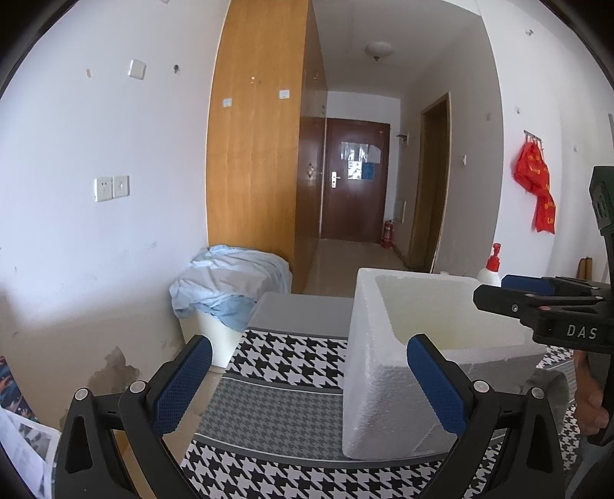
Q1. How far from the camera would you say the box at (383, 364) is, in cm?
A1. That's 13.5 cm.

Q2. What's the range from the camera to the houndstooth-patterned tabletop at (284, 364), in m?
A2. 0.341 m from the camera.

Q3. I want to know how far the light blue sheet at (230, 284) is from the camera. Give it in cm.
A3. About 108.7 cm from the camera.

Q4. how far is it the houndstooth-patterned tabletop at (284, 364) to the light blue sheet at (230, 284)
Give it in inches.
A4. Roughly 32.4 in in a straight line.

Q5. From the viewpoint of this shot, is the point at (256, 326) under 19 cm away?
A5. No

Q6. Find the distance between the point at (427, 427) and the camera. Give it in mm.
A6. Around 154 mm.

